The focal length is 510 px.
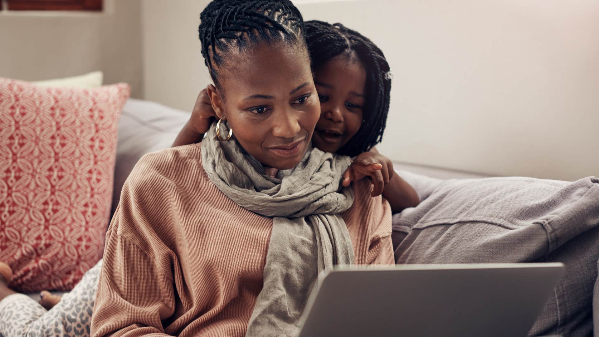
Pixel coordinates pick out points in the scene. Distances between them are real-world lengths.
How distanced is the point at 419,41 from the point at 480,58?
0.20 m

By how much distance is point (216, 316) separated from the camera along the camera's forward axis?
920 millimetres

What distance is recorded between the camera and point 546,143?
49.0 inches

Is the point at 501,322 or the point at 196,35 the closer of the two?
the point at 501,322

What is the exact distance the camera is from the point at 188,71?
7.76 feet

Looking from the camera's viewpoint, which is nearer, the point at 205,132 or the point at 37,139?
the point at 205,132

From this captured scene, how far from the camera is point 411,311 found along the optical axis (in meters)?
0.65

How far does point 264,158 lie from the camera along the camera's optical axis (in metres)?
0.98

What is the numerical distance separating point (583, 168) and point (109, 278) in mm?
1051

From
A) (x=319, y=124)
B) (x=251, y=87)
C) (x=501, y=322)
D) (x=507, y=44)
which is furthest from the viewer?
(x=507, y=44)

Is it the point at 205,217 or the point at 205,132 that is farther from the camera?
the point at 205,132

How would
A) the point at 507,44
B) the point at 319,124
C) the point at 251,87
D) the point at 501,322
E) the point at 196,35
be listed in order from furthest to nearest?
the point at 196,35 → the point at 507,44 → the point at 319,124 → the point at 251,87 → the point at 501,322

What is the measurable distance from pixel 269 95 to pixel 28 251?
0.92 meters

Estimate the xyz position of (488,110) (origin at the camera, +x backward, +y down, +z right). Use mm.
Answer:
(-1341, -152, 493)

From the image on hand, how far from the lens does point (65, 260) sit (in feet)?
4.70

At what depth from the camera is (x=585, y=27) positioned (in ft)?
3.78

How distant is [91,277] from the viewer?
119cm

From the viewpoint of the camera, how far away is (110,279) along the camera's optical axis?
901 mm

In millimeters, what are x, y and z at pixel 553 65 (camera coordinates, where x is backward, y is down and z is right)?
(-1209, -243, 598)

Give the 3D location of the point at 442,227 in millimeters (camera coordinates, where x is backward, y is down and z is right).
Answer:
(-1024, 118, 286)

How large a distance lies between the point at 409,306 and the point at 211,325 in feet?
1.35

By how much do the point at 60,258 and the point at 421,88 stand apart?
1127 millimetres

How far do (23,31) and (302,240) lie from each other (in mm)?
2084
